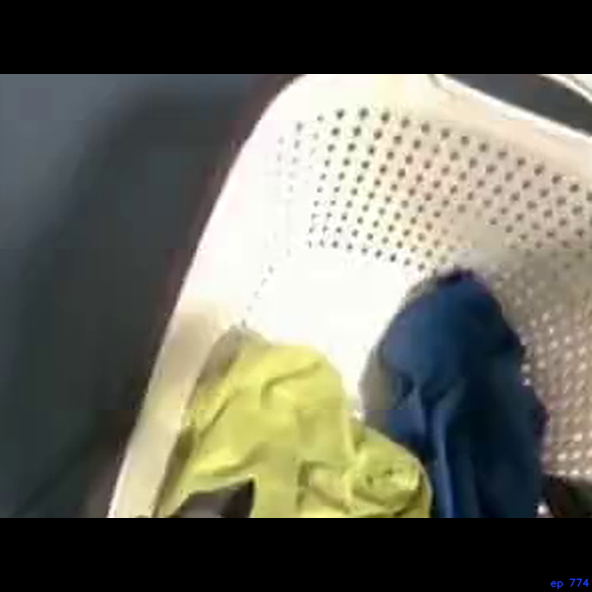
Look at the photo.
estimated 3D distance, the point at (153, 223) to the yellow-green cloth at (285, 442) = 212 millimetres.
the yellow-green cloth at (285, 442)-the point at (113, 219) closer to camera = The yellow-green cloth at (285, 442).
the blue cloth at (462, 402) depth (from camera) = 488 millimetres.
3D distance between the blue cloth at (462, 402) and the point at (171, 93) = 347 millimetres.
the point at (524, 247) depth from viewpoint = 472 millimetres.
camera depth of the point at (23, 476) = 464 millimetres.
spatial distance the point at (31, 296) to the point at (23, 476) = 128 millimetres.
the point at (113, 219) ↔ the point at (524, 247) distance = 312 millimetres.
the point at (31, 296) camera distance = 503 millimetres.
